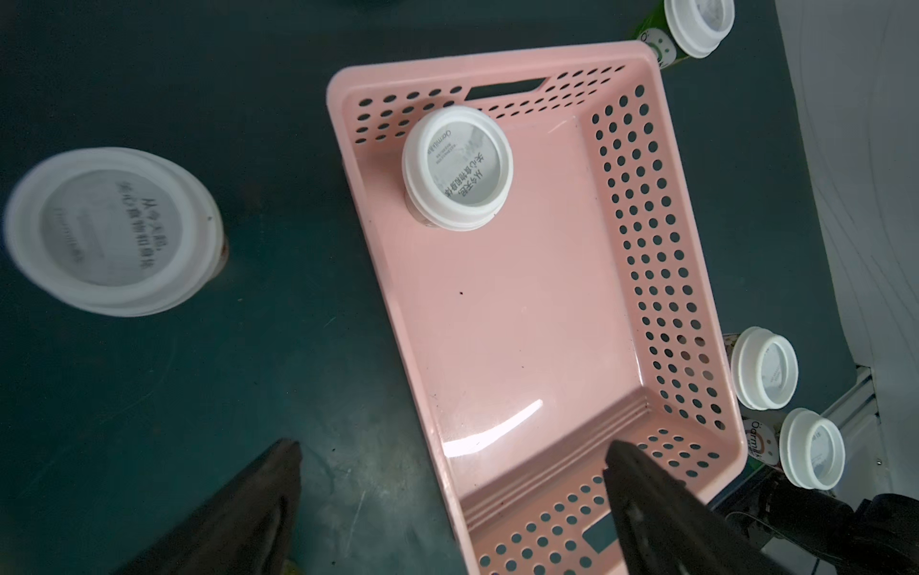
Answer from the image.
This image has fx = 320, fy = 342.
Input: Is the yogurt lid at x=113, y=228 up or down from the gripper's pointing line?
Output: Up.
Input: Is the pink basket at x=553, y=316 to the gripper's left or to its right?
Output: Right.
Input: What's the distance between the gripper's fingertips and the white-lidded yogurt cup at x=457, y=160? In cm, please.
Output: 15.5 cm.
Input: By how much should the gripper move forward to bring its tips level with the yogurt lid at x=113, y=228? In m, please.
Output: 0.078 m.
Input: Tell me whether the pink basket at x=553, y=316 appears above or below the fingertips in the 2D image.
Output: Above.
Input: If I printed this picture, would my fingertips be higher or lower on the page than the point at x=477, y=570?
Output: Higher.
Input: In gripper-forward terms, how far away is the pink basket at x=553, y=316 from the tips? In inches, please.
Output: 7.6 in.
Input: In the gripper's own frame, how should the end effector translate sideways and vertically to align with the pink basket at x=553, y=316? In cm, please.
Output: Right by 9.3 cm / down by 7.8 cm.
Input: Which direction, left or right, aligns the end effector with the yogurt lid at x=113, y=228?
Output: Left.
